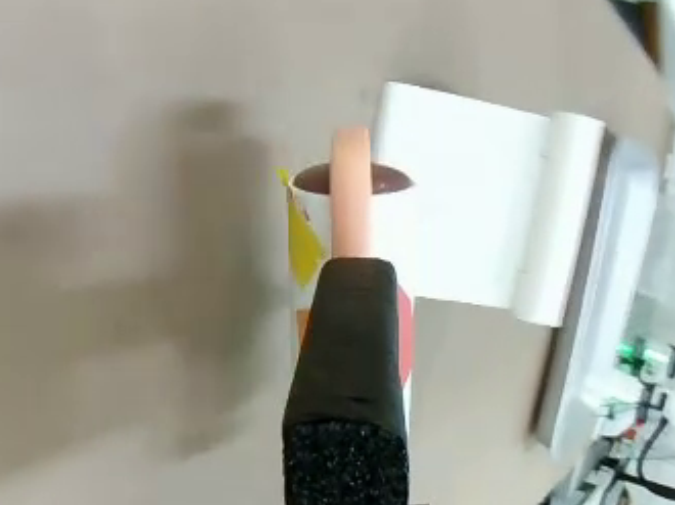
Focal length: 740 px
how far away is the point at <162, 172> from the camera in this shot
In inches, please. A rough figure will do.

10 inches

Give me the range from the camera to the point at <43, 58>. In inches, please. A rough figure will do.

8 inches

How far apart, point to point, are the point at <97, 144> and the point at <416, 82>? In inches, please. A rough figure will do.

8 inches

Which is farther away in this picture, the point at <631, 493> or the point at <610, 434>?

the point at <631, 493>

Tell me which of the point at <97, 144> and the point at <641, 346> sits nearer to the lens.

the point at <97, 144>

